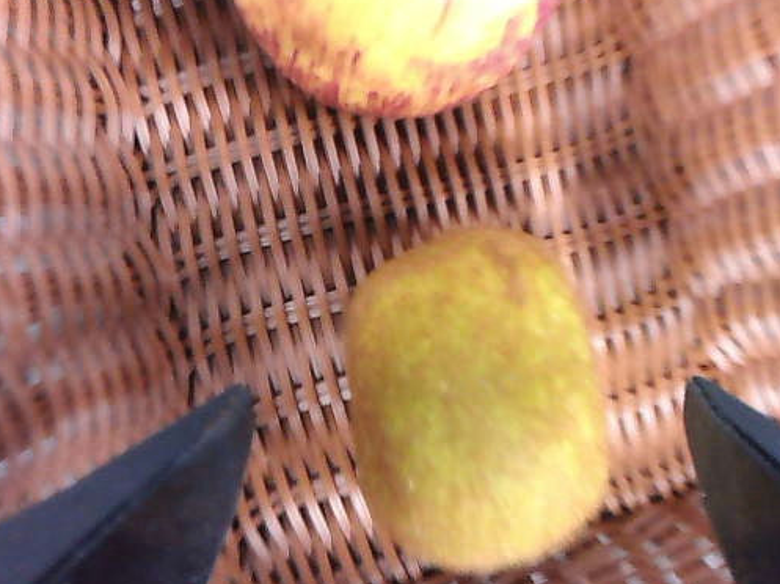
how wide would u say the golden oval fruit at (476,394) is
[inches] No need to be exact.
2
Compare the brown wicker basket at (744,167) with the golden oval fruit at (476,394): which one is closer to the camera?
golden oval fruit
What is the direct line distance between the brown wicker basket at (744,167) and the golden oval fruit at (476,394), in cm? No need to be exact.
9
